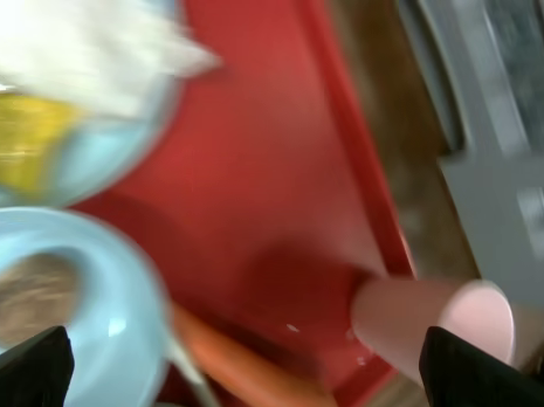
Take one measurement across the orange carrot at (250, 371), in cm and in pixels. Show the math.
Real size ~ 2.7 cm
Opposite edges: (236, 397), (259, 356)
Apparent size = sqrt((259 - 236)**2 + (397 - 356)**2) = 47 px
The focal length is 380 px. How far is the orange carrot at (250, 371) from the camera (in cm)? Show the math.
Depth = focal length * real size / apparent size = 380 * 2.7 / 47 = 21.8 cm
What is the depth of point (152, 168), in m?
0.22
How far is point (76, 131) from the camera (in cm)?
18.5
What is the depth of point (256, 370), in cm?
23.2
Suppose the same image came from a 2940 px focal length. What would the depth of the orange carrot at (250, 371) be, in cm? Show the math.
Depth = focal length * real size / apparent size = 2940 * 2.7 / 47 = 168.9 cm
